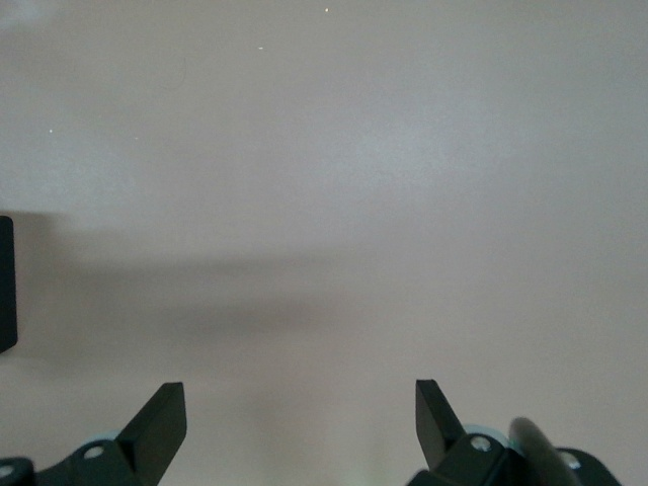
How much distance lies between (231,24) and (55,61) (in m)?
0.289

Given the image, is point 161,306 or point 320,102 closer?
point 320,102

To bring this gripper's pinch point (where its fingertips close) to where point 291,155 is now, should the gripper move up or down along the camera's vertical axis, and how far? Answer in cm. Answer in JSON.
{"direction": "up", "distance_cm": 20.1}

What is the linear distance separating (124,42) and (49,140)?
201mm

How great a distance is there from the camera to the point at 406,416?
2.177 ft

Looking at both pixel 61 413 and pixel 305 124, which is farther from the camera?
pixel 61 413

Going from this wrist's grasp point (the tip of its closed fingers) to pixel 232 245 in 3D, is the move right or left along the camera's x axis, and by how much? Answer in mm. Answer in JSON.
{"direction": "left", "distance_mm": 143}

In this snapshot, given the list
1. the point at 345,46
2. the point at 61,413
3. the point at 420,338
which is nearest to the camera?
the point at 345,46

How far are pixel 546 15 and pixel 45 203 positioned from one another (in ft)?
2.771

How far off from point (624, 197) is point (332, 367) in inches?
21.12

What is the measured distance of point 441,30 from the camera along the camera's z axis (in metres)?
0.589

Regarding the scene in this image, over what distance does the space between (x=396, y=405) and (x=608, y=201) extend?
0.472 metres

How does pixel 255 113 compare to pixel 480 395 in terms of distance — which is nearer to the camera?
pixel 255 113

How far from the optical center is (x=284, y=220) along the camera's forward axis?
2.076 feet

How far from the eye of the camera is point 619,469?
2.164 feet

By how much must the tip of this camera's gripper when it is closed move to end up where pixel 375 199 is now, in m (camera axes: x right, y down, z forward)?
(0.088, -0.131, 0.459)

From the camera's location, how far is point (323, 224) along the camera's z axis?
0.631 meters

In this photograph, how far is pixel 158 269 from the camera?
65.1 centimetres

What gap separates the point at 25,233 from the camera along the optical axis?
651mm

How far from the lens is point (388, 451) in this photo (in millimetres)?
673

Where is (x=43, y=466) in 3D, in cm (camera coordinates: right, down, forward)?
(-51.1, 40.0, 70.1)

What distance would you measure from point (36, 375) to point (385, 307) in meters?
0.618

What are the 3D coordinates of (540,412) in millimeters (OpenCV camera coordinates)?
(359, 283, 653)

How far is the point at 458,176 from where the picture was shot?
2.014ft

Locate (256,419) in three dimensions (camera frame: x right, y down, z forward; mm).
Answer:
(-121, 303, 675)

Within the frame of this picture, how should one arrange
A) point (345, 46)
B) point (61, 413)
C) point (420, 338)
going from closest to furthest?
point (345, 46) → point (420, 338) → point (61, 413)

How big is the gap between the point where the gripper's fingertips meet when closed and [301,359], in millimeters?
514
